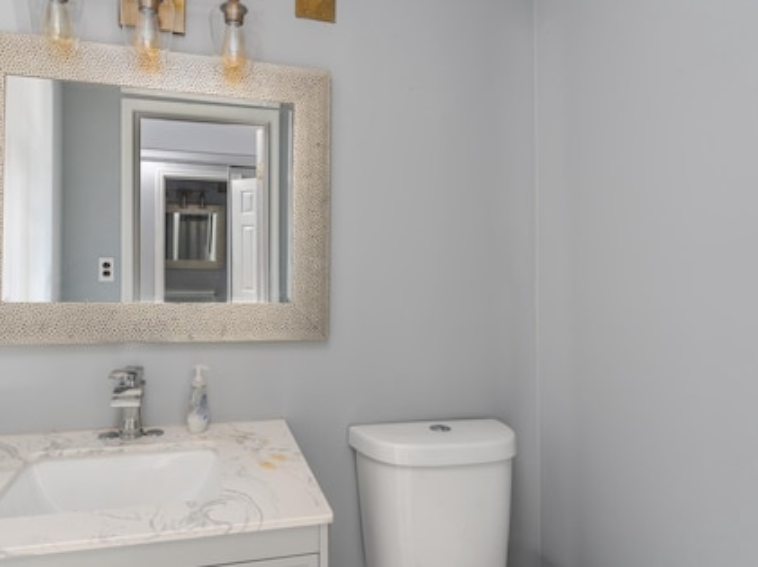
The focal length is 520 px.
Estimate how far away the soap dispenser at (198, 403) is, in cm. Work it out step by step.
Opposite edges: (198, 364), (197, 433)
Real size ≈ 17.3 cm
Apparent size = √((198 - 197)² + (433 - 364)²) = 69 px
Depth = focal length · real size / apparent size = 520 · 17.3 / 69 = 130.4 cm
